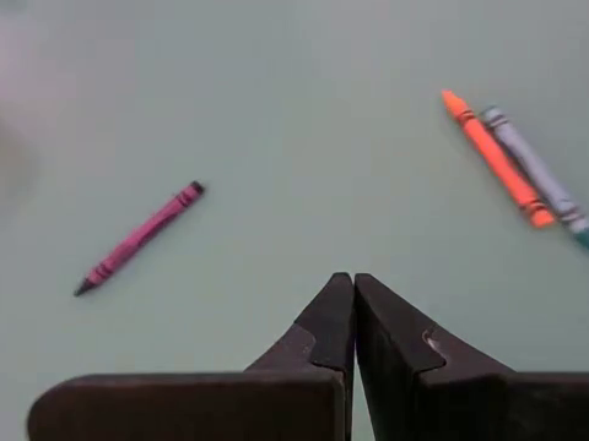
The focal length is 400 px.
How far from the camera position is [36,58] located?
1.163 ft

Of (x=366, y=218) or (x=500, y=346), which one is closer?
(x=500, y=346)

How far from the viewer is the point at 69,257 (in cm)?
25.5

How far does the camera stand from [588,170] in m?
0.208

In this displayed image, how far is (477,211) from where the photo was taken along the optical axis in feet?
0.692

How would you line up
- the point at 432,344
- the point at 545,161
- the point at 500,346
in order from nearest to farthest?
the point at 432,344, the point at 500,346, the point at 545,161

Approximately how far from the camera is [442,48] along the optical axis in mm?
263

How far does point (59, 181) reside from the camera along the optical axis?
28.6cm

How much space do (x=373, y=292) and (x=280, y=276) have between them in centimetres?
13.1

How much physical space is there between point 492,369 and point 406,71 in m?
0.243

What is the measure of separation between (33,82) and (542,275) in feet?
1.306

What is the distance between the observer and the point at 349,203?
230 mm

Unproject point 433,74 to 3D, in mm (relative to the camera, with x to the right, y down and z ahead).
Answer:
(91, -96, 256)

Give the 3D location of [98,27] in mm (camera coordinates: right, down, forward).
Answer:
(-169, -167, 352)

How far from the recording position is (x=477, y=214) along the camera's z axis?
21.0cm

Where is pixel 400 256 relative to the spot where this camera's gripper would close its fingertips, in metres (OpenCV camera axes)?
(0.041, -0.001, 0.101)

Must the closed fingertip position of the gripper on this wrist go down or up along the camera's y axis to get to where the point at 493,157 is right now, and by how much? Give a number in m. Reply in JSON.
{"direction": "up", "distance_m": 0.055}

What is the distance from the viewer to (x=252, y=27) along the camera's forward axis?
0.311m

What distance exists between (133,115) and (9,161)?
0.100 metres

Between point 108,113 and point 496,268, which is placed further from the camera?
point 108,113

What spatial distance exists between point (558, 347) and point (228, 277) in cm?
16.8

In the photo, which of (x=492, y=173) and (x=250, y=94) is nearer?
(x=492, y=173)

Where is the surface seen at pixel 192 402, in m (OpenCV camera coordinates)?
(-0.009, 0.016, 0.036)

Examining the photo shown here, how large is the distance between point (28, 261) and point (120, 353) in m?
0.098

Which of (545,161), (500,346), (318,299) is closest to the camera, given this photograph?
(318,299)

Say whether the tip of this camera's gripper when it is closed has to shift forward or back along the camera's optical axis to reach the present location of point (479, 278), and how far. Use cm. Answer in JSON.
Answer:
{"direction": "forward", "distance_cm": 8.7}

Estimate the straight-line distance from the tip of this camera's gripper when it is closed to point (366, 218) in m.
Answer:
0.119
